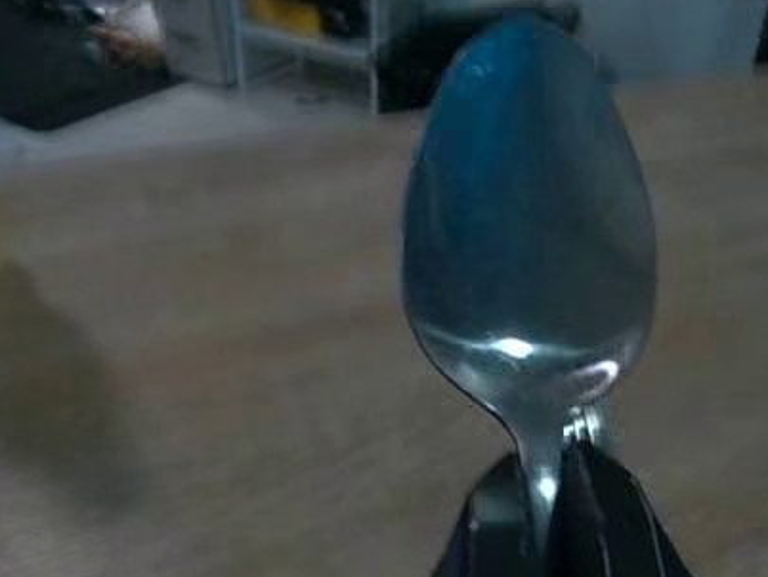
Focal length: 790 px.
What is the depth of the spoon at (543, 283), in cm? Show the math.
Real size ≈ 3.8 cm
Edge pixels: (404, 283), (654, 283)
Apparent size = 654 - 404 = 250 px
Distance from the camera = focal length × real size / apparent size = 790 × 3.8 / 250 = 12.0 cm
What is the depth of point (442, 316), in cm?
11.4
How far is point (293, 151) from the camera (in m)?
0.508
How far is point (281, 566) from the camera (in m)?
0.258
